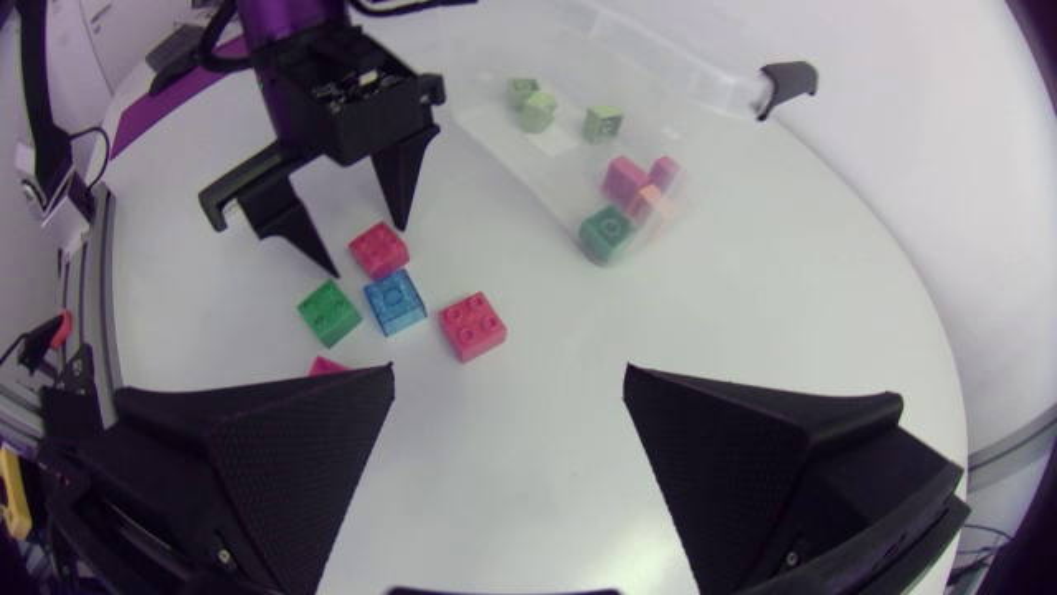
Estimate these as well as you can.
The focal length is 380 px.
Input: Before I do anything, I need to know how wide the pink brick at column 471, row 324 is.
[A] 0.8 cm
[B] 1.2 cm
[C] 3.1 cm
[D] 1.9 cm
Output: C
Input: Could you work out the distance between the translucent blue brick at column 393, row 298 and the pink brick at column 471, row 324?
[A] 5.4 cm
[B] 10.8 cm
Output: A
